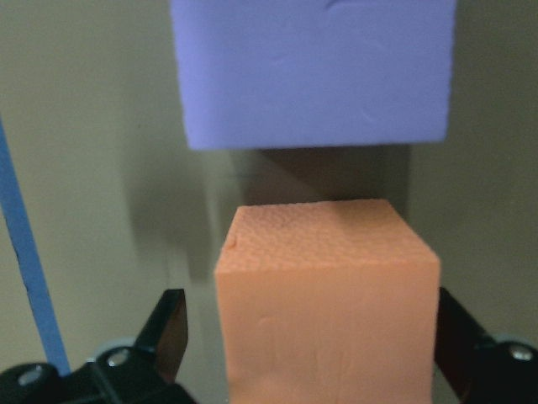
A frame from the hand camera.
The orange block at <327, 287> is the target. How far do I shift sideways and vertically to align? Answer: right by 0.3 cm; up by 2.6 cm
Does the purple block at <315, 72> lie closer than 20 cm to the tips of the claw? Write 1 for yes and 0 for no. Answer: 1
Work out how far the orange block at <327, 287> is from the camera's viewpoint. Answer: 10.5 cm
